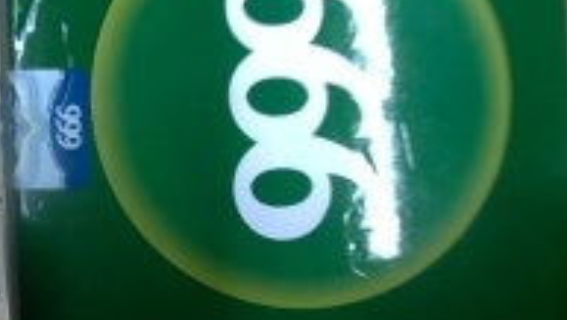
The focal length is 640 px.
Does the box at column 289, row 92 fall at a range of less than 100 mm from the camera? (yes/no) Yes
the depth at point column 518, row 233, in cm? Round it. 9 cm
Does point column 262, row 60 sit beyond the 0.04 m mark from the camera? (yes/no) Yes
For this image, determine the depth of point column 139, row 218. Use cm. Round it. 8 cm
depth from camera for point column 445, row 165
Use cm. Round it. 8 cm
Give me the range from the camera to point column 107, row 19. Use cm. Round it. 8 cm
